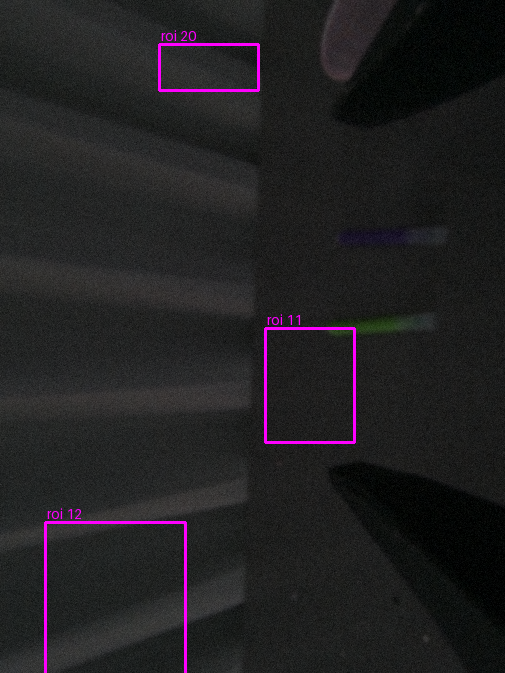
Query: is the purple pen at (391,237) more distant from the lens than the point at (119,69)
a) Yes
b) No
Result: b
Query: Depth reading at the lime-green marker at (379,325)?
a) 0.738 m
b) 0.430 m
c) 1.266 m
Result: b
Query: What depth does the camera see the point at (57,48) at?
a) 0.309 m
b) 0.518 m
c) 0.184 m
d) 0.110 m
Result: b
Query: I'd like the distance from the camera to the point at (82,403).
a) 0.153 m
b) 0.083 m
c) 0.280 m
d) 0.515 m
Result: d
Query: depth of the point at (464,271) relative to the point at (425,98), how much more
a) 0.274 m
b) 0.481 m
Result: a
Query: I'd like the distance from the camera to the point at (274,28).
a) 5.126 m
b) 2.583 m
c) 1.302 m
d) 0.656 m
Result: d
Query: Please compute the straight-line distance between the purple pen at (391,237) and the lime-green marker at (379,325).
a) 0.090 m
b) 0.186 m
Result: a
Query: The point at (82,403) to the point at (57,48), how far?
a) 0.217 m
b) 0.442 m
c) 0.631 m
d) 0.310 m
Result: b
